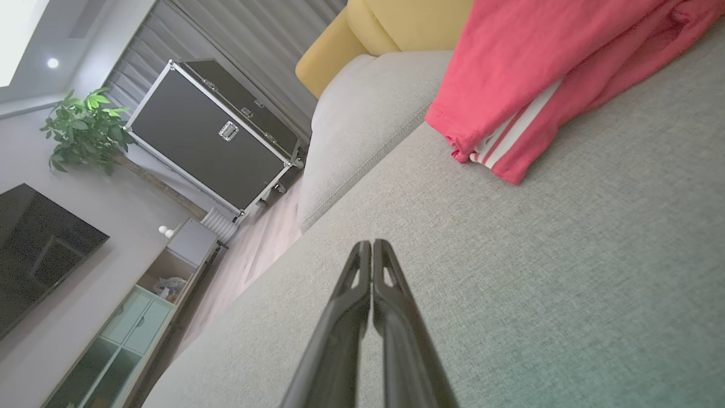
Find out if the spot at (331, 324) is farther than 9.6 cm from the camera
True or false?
False
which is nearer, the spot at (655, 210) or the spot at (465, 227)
The spot at (655, 210)
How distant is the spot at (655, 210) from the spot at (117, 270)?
About 319.5 cm
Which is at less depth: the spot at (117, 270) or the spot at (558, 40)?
The spot at (558, 40)
